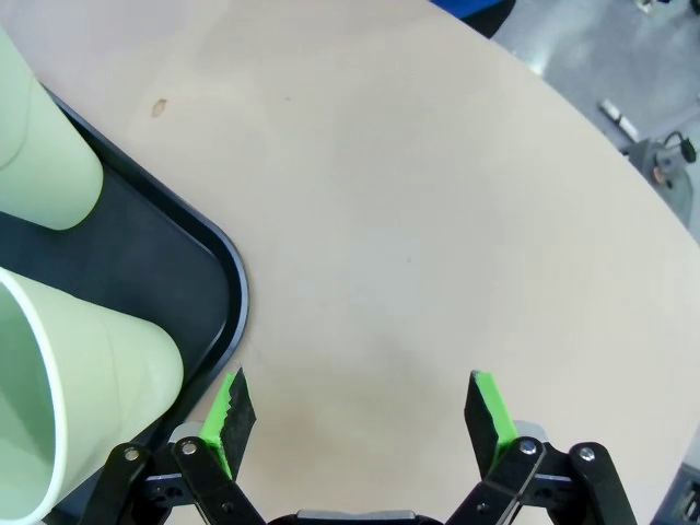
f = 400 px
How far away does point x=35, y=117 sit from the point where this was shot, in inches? Around 5.6 in.
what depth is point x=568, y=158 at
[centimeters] Around 29.5 cm.
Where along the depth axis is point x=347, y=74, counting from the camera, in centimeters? Around 28.0 cm.
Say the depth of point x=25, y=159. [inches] Around 5.7 in.
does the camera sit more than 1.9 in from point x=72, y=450 Yes.
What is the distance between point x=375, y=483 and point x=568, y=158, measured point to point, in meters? Around 0.297 m.
